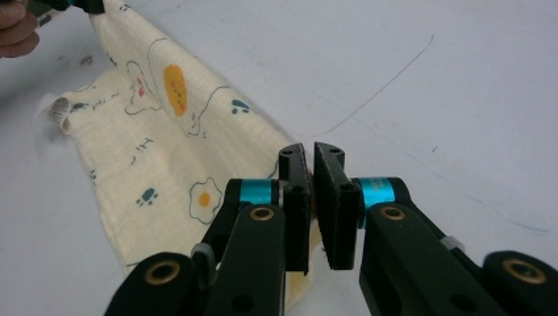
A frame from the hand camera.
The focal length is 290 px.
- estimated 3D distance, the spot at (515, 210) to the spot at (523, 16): 14.9 centimeters.
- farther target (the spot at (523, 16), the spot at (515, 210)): The spot at (523, 16).
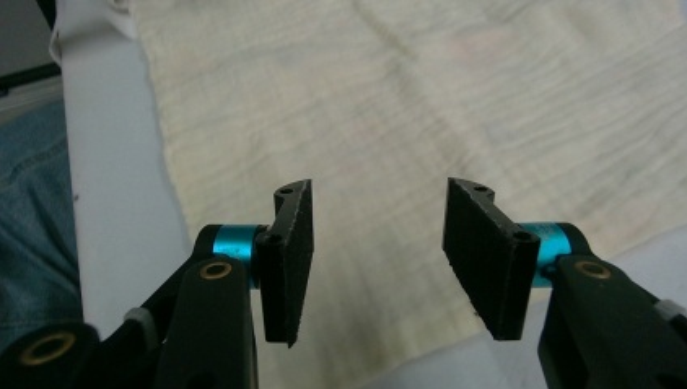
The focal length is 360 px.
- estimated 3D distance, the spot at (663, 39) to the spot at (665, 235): 12.5 centimeters.
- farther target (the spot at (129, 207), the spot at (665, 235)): The spot at (129, 207).
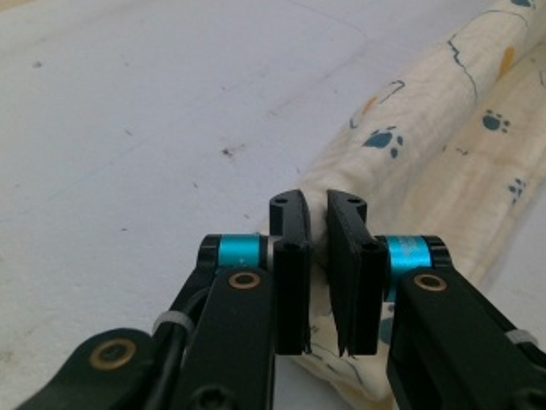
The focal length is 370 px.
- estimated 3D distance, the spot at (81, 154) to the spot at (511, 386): 20.5 centimeters.
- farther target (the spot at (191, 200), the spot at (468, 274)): The spot at (191, 200).
